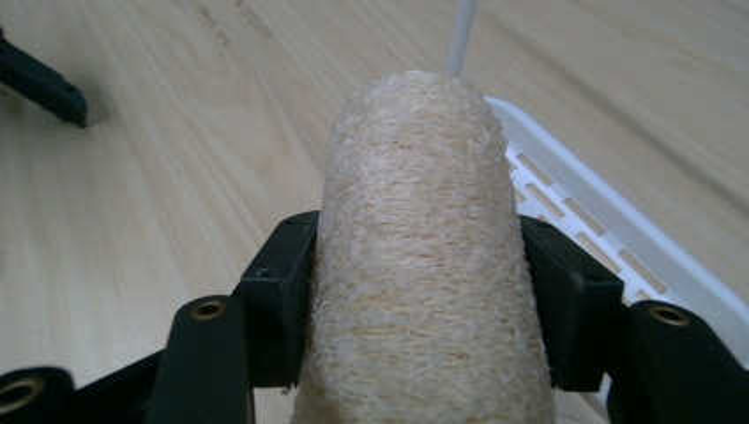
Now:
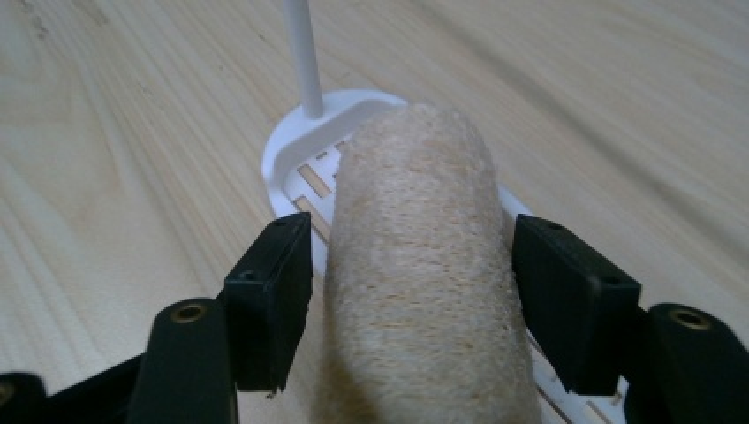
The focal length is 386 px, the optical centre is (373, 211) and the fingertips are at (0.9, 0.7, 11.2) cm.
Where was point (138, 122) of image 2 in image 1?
[301, 108]
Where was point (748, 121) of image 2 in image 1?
out of view
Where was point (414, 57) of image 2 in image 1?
[512, 76]
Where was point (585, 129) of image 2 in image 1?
[655, 141]
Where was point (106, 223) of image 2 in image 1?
[283, 177]
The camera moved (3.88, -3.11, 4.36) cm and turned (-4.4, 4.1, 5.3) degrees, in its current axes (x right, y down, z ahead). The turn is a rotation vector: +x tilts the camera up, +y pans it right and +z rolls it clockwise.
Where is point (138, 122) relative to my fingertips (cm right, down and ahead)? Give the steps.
In image 1: (301, 108)
Lens distortion: small
Corrected for the turn = (301, 108) rotated by (4.4, -4.1, -5.3) degrees = (259, 82)
Shift in x = 259 - 138 = 121 px
Pixels from centre = 259 - 373 = -114 px
Depth = (focal length · move right - pixels from centre · move ahead) / shift = (386 · 3.88 - (-114) · 4.36) / 121 = (1497.68 - (-497.04)) / 121 = 1994.72 / 121 = 16.5 cm
Right of the camera ≈ -10.2 cm
Down from the camera ≈ -3.8 cm
From the fingertips = (right, down, depth) - fingertips = (-10.2, -3.8, 16.5) - (0.9, 0.7, 11.2) = (-11.1, -4.5, 5.3) cm
Between the fingers? no
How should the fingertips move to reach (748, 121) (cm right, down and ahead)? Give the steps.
In image 1: out of view, so can't triangulate
Depth ≈ 16.9 cm
Right of the camera = (x - centre x) · depth / focal length = (748 - 373) · 16.9 / 386 = 16.4 cm
Down from the camera = (y - centre y) · depth / focal length = (121 - 211) · 16.9 / 386 = -3.9 cm
From the fingertips = (right, down, depth) - fingertips = (16.4, -3.9, 16.9) - (0.9, 0.7, 11.2) = (15.5, -4.6, 5.7) cm
Between the fingers? no
